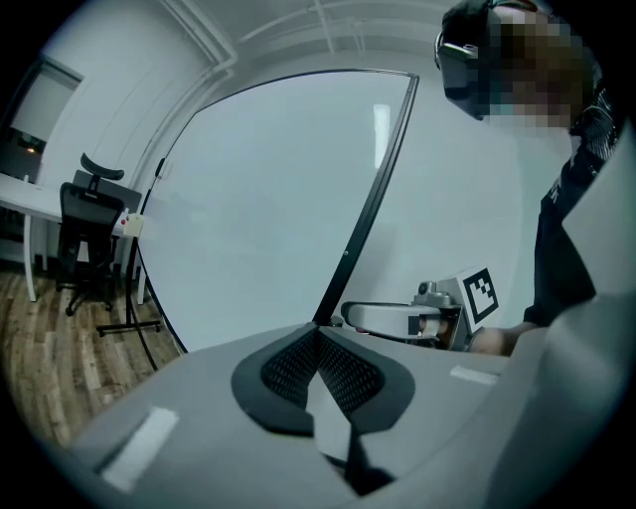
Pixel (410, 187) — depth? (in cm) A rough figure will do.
60 cm

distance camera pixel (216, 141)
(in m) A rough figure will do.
0.41 m

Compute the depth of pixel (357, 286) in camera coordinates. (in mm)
614 mm

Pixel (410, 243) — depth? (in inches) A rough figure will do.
23 in

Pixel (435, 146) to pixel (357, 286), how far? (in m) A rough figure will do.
0.84 m

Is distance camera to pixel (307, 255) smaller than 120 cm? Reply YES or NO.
YES

